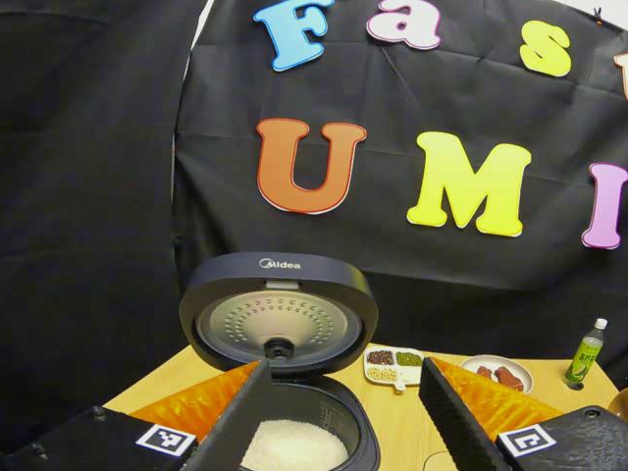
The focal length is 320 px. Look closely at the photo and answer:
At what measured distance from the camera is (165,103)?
809mm

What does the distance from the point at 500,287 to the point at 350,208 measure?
1.690 feet

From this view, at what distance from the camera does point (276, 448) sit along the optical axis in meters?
0.347

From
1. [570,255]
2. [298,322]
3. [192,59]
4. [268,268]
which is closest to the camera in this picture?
[268,268]

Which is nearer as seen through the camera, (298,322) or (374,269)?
(298,322)

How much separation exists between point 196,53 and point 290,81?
1.224 feet

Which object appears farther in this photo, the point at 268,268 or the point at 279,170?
the point at 279,170

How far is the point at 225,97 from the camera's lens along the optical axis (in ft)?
2.817

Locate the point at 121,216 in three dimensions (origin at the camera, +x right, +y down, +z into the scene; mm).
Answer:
(-568, -61, 790)

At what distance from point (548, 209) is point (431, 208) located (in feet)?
1.186

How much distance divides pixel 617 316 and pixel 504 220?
0.547 m

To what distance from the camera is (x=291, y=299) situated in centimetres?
31.9

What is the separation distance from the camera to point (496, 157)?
0.743 metres

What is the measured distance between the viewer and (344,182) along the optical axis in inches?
33.57

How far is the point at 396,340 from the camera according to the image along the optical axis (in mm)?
896

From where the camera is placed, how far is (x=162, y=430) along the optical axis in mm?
68

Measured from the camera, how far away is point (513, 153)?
2.386 feet

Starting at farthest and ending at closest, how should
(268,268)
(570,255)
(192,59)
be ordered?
(192,59), (570,255), (268,268)

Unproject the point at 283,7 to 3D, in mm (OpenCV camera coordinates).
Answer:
(-137, -830, 753)

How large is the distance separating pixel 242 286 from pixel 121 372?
0.934m

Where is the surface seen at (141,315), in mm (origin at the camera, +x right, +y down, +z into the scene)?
(-569, 289, 880)

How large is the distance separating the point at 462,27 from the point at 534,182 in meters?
0.579

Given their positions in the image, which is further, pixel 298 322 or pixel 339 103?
pixel 339 103
